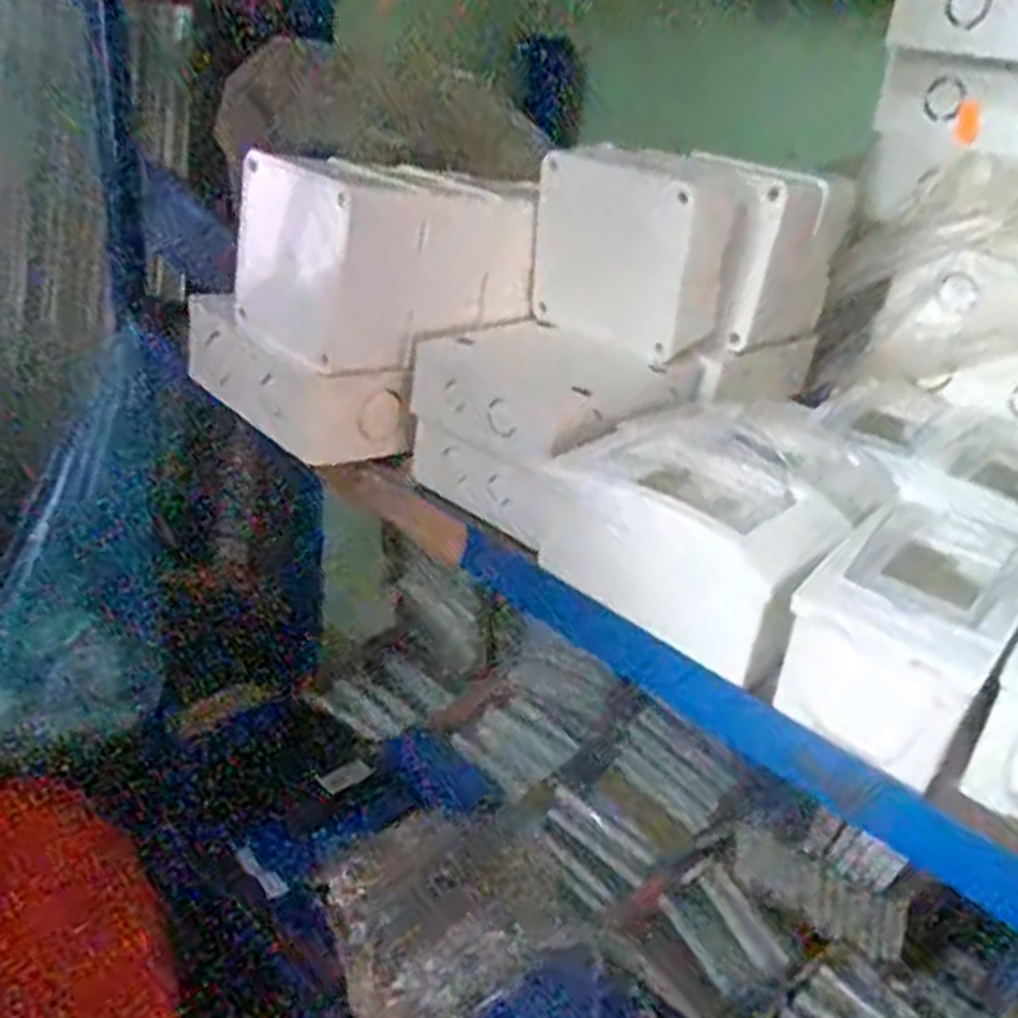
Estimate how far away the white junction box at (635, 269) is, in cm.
54.3
